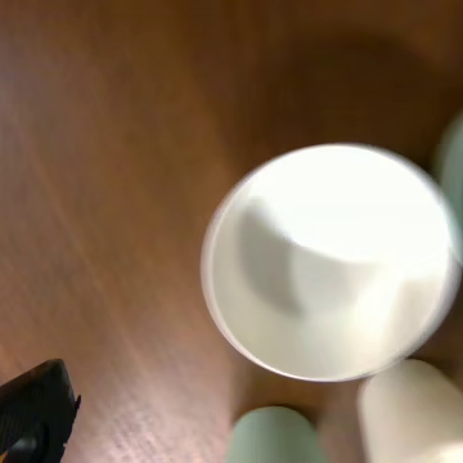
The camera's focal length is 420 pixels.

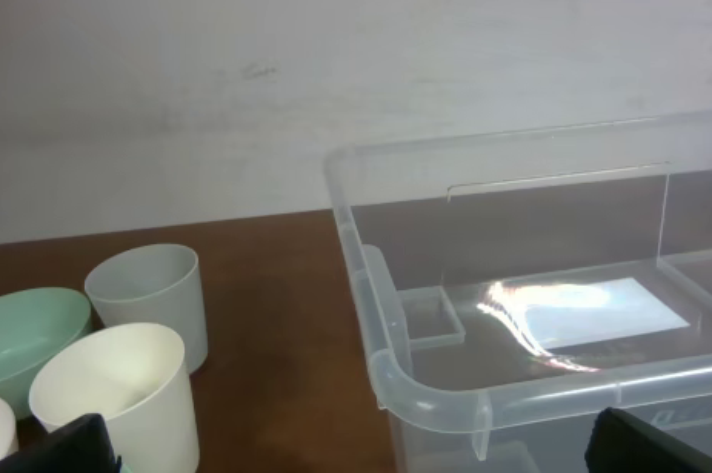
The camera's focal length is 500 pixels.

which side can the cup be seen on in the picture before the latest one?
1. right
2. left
1. right
